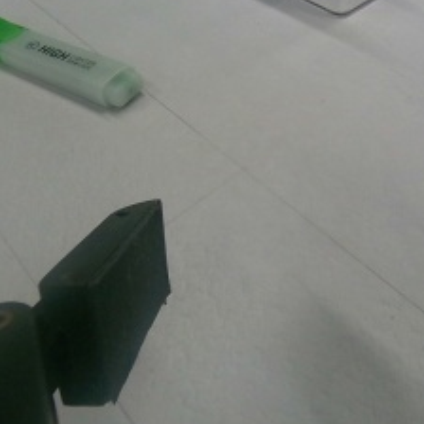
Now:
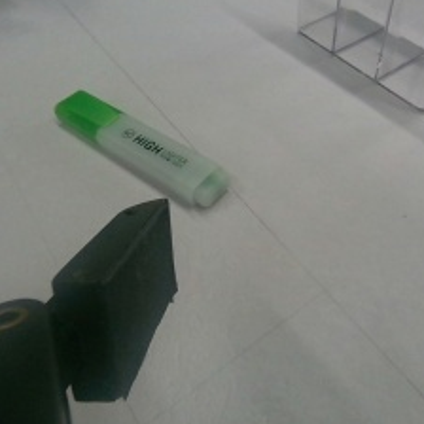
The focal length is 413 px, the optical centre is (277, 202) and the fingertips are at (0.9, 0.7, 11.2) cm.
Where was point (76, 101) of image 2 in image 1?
out of view
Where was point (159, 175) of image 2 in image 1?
[67, 80]
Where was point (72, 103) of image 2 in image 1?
out of view
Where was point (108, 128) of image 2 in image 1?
[10, 42]
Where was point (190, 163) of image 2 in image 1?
[98, 65]
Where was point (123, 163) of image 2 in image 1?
[30, 78]
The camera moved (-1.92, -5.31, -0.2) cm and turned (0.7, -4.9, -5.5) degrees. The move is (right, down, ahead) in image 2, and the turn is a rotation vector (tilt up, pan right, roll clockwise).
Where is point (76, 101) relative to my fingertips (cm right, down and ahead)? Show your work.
Match in image 1: out of view, so can't triangulate
Depth by eye ≈ 24.4 cm
Right of the camera = (x − centre x) × depth / focal length = (76 − 277) × 24.4 / 413 = -11.9 cm
Down from the camera = (y − centre y) × depth / focal length = (101 − 202) × 24.4 / 413 = -6.0 cm
From the fingertips = (right, down, depth) − fingertips = (-11.9, -6.0, 24.4) − (0.9, 0.7, 11.2) = (-12.8, -6.7, 13.2) cm
Between the fingers? no
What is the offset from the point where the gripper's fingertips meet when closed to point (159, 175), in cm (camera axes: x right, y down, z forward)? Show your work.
Match in image 1: (67, 80)
Lens distortion: small
With the camera's turn undone = (67, 80) rotated by (-0.7, 4.9, 5.5) degrees = (122, 73)
Disparity in y = 73 − 175 = -102 px
Pixels from centre = 73 − 202 = -129 px
Depth = (focal length × move down − pixels from centre × move ahead) / disparity = (413 × (-5.31) − (-129) × (-0.2)) / (-102) = (-2193.03 − 25.8) / (-102) = -2218.83 / (-102) = 21.8 cm
Right of the camera = (x − centre x) × depth / focal length = (159 − 277) × 21.8 / 413 = -6.2 cm
Down from the camera = (y − centre y) × depth / focal length = (175 − 202) × 21.8 / 413 = -1.4 cm
From the fingertips = (right, down, depth) − fingertips = (-6.2, -1.4, 21.8) − (0.9, 0.7, 11.2) = (-7.1, -2.1, 10.6) cm
Between the fingers? no
